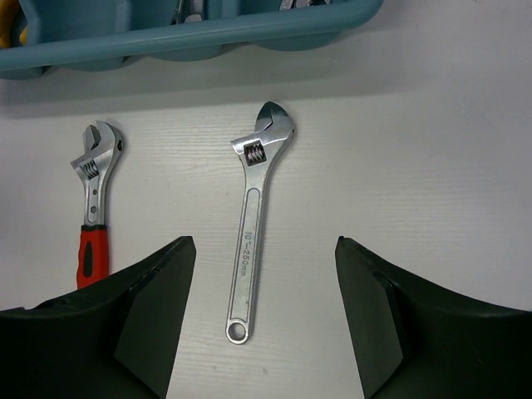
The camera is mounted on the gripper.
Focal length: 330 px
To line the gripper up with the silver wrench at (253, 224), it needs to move 1.0 centimeters left.
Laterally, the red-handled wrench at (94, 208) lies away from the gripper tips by 19.8 centimeters left.
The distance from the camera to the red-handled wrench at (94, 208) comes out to 37.9 centimeters.
